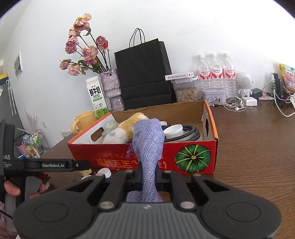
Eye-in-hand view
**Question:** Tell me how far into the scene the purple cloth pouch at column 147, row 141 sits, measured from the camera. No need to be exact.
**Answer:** 5 inches.

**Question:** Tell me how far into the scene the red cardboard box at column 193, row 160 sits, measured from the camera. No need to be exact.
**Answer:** 8 inches.

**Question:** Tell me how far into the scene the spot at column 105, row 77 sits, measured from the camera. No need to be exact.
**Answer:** 26 inches.

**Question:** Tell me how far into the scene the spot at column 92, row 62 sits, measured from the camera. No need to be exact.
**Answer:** 23 inches.

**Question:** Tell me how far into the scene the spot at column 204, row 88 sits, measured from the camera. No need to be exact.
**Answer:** 23 inches.

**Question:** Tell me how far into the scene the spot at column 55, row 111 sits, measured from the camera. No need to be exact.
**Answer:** 46 inches.

